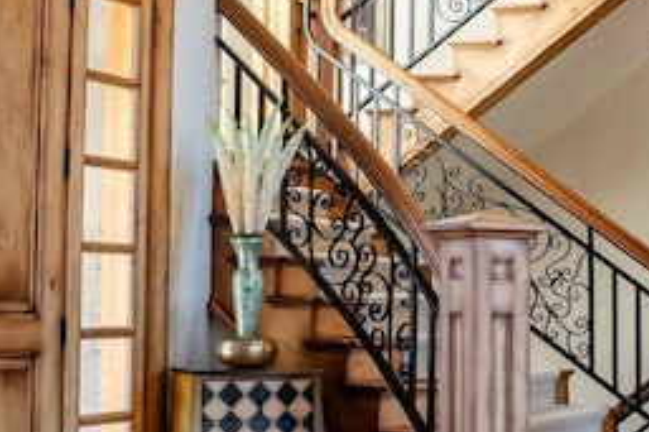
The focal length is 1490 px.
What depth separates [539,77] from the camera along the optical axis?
8020 mm

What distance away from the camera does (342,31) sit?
7.33m

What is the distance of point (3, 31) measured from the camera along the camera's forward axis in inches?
183

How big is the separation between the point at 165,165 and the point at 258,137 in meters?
0.35

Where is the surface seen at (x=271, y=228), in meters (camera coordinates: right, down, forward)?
(-0.19, 0.05, 5.53)

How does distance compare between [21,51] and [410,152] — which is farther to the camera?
[410,152]

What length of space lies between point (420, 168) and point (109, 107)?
3.03 meters

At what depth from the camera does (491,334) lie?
4.66 meters

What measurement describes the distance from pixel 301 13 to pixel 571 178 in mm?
2493

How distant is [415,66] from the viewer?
7.87 meters

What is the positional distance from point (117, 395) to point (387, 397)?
919 mm

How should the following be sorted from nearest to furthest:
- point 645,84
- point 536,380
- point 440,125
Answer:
point 536,380, point 440,125, point 645,84

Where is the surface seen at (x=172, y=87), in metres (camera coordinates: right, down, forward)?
(-0.54, -0.46, 5.39)

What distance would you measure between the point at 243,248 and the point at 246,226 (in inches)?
3.3

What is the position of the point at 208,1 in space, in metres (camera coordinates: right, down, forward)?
(-0.43, -0.80, 5.62)

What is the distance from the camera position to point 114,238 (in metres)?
5.14

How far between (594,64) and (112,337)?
4272mm

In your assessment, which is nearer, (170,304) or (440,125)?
(170,304)

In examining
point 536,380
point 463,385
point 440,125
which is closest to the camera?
point 463,385

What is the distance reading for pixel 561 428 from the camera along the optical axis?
19.0 ft

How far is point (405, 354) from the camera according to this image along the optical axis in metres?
5.58

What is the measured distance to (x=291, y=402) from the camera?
4989mm

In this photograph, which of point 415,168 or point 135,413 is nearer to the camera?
point 135,413
